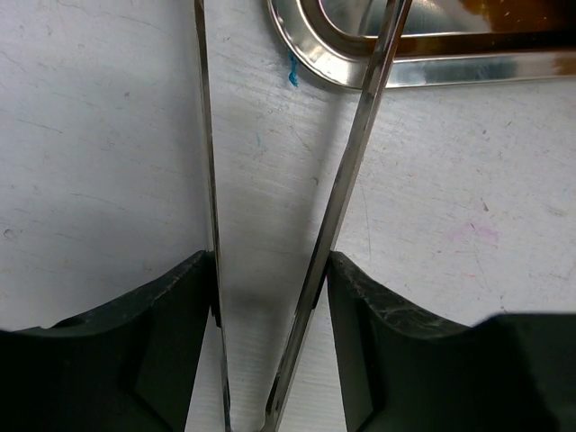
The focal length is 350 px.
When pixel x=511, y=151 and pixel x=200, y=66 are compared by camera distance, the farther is pixel x=511, y=151.
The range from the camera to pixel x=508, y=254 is 6.6 inches.
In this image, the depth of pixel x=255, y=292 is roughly 6.2 inches.
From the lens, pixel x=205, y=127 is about 5.4 inches away.
